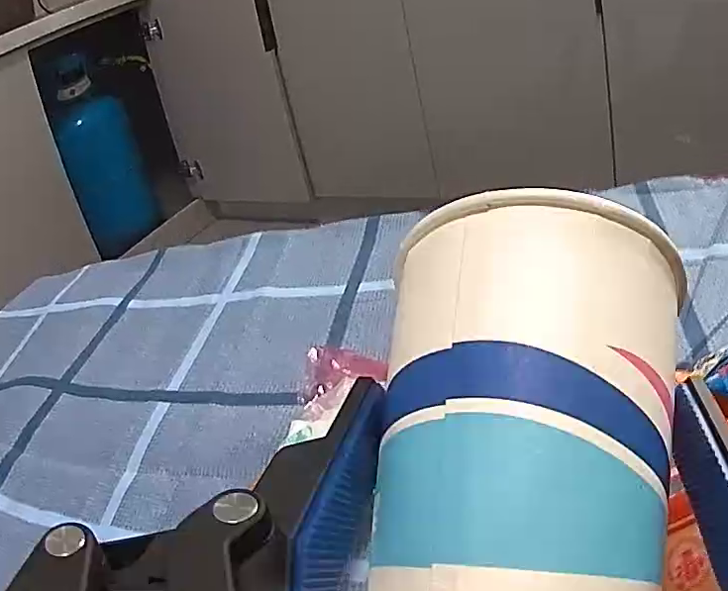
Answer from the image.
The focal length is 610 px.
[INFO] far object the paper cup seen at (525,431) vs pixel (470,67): pixel (470,67)
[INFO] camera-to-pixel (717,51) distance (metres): 0.921
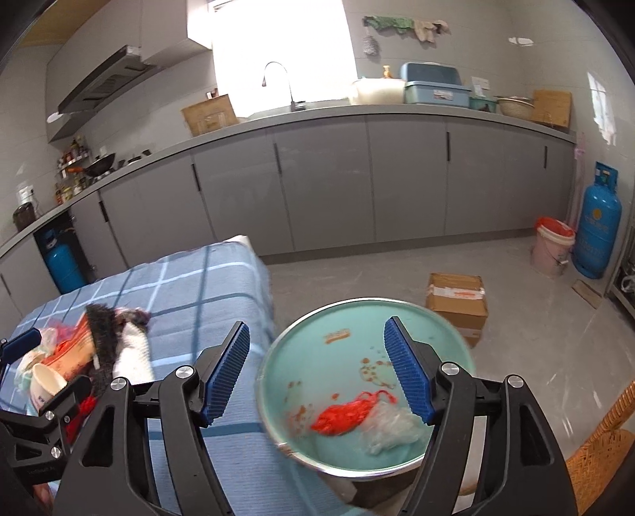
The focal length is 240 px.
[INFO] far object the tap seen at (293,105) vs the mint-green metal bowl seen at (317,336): tap
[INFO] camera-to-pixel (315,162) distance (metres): 1.053
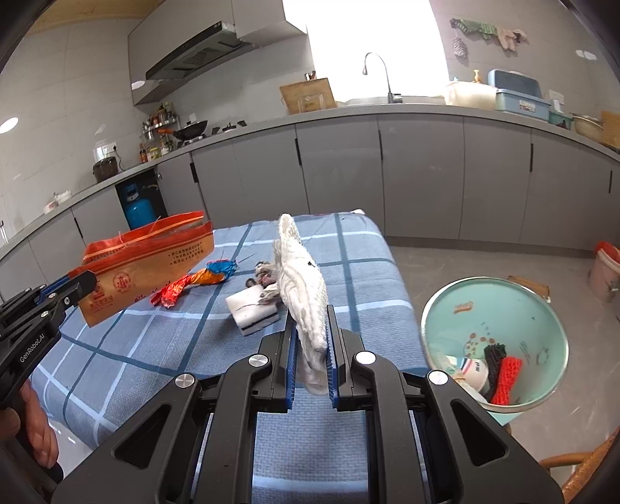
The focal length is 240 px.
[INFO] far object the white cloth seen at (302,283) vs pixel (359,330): pixel (359,330)
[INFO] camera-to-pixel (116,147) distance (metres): 1.543
